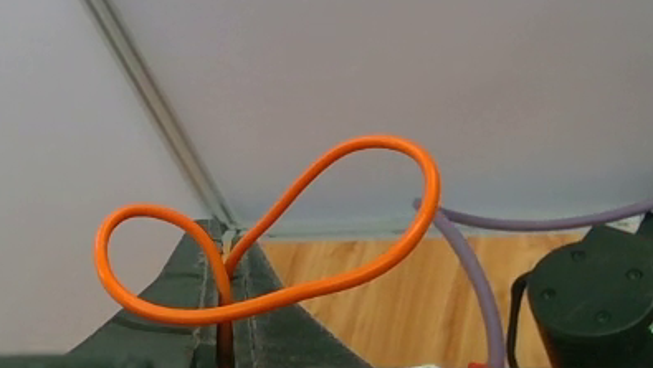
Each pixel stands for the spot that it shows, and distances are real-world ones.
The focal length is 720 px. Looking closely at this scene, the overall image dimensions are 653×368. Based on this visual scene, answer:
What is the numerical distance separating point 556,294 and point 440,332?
55.8 centimetres

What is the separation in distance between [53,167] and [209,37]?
278 mm

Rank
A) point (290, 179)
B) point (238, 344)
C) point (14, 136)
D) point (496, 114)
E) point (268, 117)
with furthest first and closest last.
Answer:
point (290, 179) > point (268, 117) > point (496, 114) > point (14, 136) > point (238, 344)

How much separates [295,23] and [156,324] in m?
0.870

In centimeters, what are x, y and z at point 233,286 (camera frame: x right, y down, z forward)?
(-1.4, 1.6, 11.0)

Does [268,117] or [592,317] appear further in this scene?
[268,117]

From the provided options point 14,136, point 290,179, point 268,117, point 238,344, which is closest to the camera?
point 238,344

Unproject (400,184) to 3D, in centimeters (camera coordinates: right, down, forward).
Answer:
(10.5, -0.1, 107.4)

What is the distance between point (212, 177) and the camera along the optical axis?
1177 mm

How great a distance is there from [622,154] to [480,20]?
0.255 m

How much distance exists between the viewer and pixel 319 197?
114.1 cm

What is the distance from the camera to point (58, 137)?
91.2 cm

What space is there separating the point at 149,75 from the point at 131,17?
98 mm

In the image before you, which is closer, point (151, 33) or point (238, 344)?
point (238, 344)

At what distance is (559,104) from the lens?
3.015 feet

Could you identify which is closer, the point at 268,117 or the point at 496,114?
the point at 496,114

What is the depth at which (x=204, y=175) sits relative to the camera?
3.840 feet

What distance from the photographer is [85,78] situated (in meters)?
0.965

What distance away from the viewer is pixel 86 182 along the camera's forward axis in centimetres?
95.5

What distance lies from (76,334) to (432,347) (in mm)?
457

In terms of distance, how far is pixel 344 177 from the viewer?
1.098 metres

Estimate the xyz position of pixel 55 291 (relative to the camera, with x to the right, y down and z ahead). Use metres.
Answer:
(-0.352, 0.140, 0.894)

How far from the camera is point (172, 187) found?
1134mm
